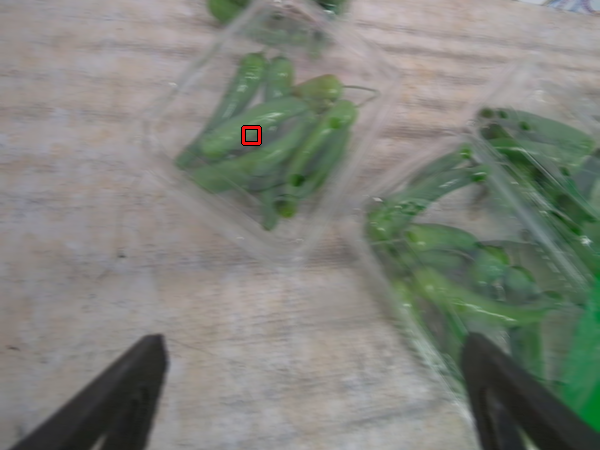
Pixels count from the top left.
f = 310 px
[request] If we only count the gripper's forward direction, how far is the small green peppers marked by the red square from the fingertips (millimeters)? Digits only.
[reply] 146
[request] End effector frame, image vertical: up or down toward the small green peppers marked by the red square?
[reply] up
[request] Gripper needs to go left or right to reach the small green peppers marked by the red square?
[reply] left
